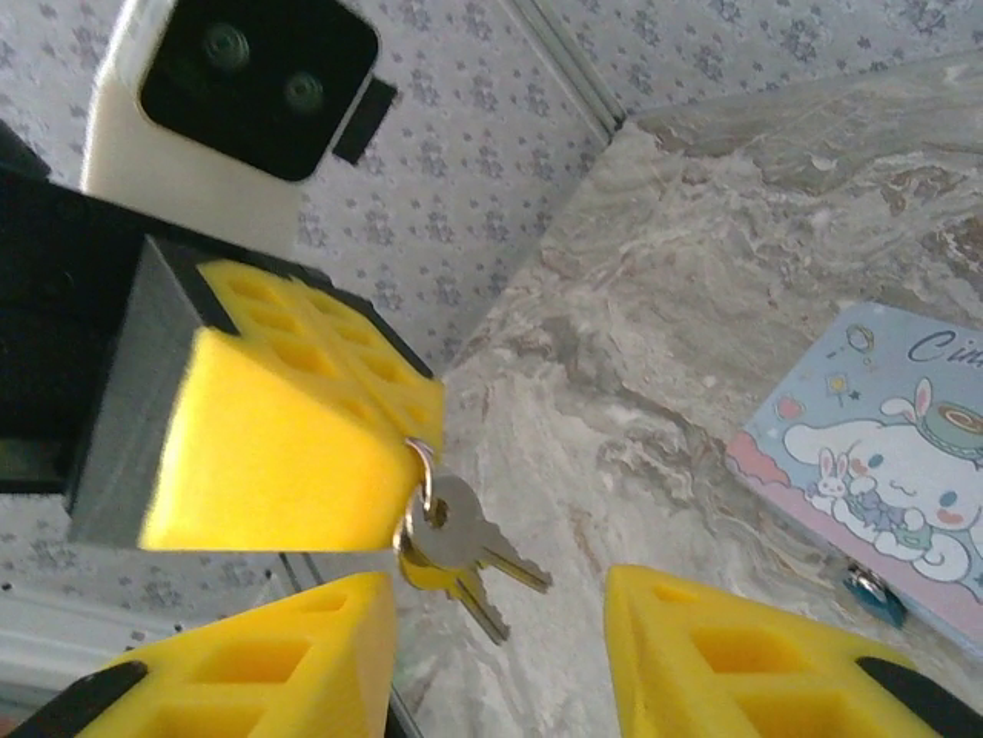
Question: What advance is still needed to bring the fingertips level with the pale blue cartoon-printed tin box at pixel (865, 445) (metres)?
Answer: 0.188 m

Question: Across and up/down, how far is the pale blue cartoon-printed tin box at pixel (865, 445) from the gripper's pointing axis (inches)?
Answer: 7.5 in right / 3.6 in down

